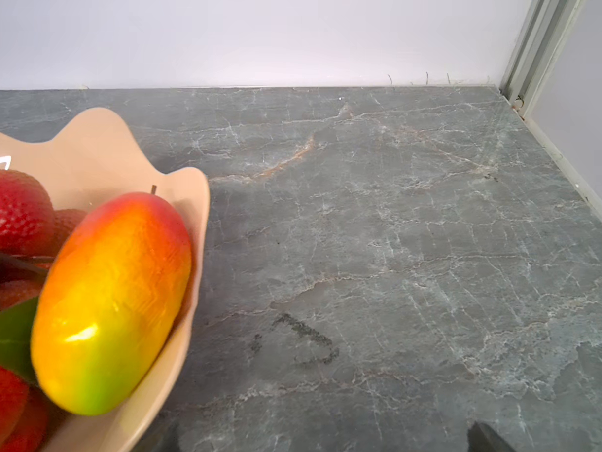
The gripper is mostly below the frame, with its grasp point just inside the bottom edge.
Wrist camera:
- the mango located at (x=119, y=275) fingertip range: 0.082 m
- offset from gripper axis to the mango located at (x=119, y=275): left by 0.067 m, up by 0.031 m
